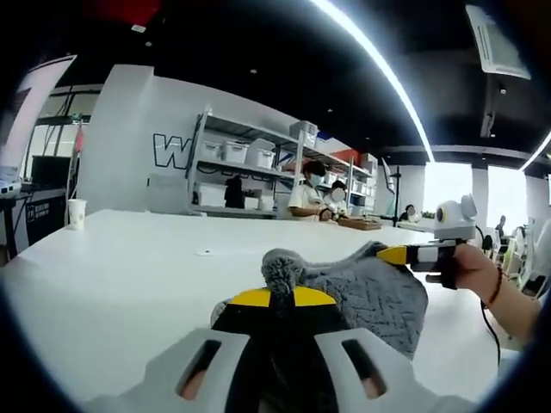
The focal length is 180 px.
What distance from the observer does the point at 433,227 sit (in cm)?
244.5

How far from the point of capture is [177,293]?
21.2cm

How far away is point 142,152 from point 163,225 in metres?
2.152

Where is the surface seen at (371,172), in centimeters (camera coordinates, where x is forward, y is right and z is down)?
(448.3, 255.8, -93.3)

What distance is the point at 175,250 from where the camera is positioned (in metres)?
0.378

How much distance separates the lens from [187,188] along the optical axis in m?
1.806

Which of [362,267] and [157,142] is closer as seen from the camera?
[362,267]

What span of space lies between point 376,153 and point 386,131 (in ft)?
4.675

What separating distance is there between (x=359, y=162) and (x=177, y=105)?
181.64 inches

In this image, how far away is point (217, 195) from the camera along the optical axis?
7.606ft

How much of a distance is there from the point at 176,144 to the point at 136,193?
0.911 meters

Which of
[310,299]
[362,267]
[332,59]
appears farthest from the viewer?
[332,59]

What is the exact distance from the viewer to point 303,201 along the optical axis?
1.741 metres

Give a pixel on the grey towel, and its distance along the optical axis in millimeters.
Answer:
[370,288], 161 millimeters

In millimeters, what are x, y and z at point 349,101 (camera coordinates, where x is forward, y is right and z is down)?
(2694, 1268, -1893)

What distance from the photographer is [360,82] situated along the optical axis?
2.130 m

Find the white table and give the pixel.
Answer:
(112, 275)

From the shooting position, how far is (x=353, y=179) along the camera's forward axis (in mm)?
4007
